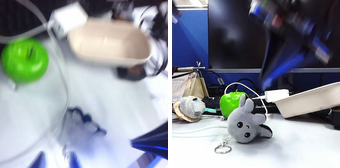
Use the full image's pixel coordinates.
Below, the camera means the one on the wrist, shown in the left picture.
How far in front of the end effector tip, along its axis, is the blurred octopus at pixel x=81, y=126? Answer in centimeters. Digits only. 21.1
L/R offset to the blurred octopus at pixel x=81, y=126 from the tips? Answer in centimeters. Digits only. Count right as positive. +2.2
